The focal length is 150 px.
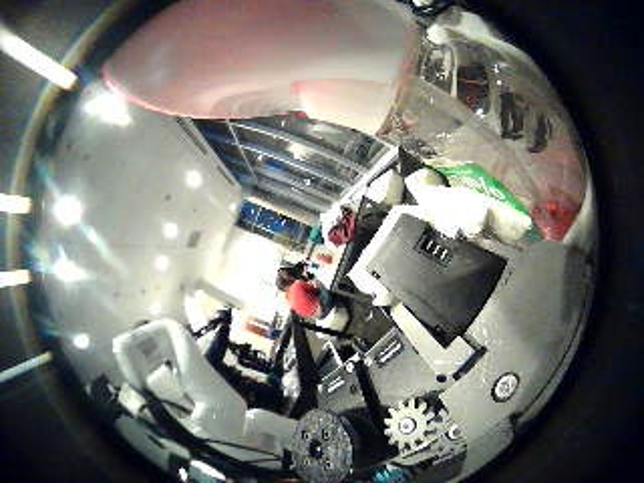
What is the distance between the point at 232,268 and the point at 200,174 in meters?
3.872

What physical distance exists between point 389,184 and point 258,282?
230.99 inches

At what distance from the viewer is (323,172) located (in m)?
3.711

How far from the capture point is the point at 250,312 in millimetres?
5448

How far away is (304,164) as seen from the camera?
3637 millimetres

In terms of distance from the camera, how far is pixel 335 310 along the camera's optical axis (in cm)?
176.3

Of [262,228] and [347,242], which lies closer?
[347,242]

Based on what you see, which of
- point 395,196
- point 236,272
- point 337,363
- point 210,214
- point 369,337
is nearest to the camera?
point 337,363

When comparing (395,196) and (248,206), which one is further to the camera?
(248,206)

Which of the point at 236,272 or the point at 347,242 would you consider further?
the point at 236,272

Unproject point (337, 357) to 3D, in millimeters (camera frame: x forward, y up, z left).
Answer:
(700, -654, -92)

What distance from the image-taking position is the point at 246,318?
534.9 centimetres

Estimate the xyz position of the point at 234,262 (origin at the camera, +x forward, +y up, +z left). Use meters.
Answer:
(5.809, -1.015, 3.581)

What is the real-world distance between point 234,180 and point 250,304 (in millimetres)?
4891

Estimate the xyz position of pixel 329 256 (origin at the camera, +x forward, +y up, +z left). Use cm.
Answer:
(160.0, -19.3, -9.3)

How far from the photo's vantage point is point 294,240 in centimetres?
670.2

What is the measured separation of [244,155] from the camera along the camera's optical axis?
3812 millimetres

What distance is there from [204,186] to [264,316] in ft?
17.150

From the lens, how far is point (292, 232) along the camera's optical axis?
266.86 inches

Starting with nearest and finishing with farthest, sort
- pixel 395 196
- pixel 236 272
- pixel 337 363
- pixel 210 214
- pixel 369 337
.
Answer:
pixel 337 363 < pixel 369 337 < pixel 395 196 < pixel 210 214 < pixel 236 272

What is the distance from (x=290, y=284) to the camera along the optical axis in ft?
6.502

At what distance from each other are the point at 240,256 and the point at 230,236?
1.015m

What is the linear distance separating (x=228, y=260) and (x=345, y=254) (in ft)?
19.953
